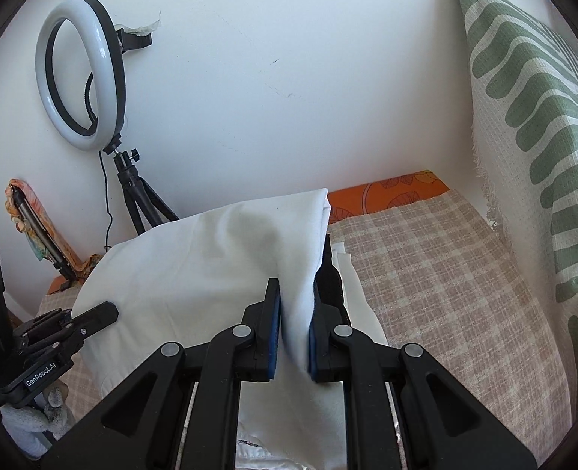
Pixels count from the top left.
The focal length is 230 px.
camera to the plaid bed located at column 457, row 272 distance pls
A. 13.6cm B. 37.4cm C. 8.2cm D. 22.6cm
D. 22.6cm
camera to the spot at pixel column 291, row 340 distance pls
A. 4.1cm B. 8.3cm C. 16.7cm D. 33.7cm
B. 8.3cm
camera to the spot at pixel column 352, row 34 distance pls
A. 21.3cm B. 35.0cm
A. 21.3cm
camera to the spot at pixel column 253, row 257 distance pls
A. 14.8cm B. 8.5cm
A. 14.8cm
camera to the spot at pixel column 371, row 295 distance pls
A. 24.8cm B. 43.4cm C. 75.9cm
A. 24.8cm
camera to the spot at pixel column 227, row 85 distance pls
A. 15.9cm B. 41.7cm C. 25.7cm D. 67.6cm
C. 25.7cm
